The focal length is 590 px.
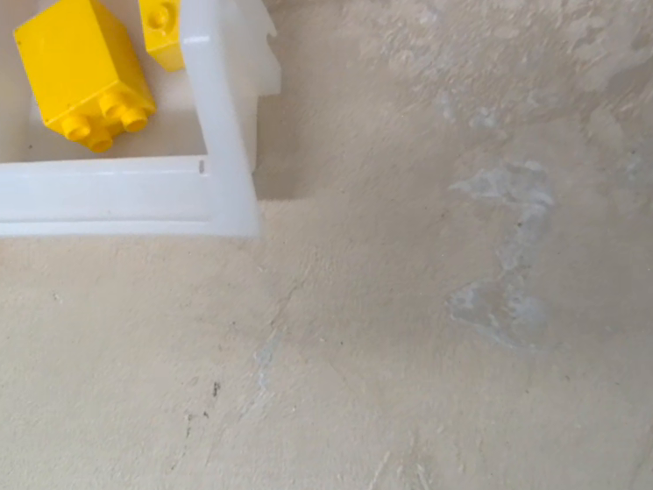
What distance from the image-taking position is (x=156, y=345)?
21.9 cm

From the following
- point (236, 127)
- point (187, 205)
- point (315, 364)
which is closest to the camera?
point (236, 127)

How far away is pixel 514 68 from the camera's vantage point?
0.684ft

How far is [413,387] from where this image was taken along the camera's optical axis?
0.20 meters

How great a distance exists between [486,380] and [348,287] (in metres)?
0.05

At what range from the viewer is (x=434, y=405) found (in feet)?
0.66

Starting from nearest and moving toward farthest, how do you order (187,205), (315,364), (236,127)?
(236,127) → (187,205) → (315,364)

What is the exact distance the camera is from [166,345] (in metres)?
0.22

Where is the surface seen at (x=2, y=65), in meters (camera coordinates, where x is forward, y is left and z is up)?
(0.217, 0.127, 0.066)

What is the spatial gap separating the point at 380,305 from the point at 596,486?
0.08 metres

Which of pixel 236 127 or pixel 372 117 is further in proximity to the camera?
pixel 372 117

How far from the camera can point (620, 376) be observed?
19.4 centimetres

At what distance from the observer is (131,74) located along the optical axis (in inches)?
8.25

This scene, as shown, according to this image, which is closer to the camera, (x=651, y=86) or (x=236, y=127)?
(x=236, y=127)

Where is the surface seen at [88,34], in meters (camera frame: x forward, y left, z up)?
(0.198, 0.084, 0.069)

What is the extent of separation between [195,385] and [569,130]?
15.2 centimetres

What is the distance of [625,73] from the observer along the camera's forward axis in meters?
0.20

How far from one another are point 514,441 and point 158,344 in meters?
0.13

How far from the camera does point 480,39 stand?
0.693 ft

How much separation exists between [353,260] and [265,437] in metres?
0.07

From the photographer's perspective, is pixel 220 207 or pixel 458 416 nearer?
pixel 220 207

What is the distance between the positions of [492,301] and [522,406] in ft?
0.10

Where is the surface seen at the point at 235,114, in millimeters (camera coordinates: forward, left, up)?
(160, 26, 34)
